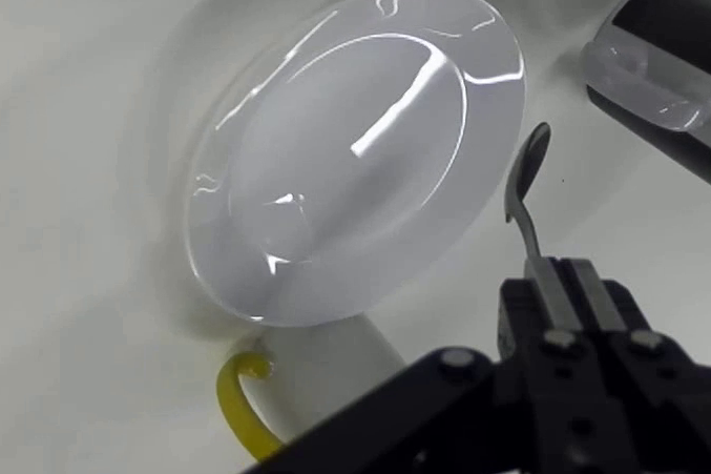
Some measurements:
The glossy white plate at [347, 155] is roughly 18.7 cm across.
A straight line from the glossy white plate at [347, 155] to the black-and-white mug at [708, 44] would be 19.6 cm long.
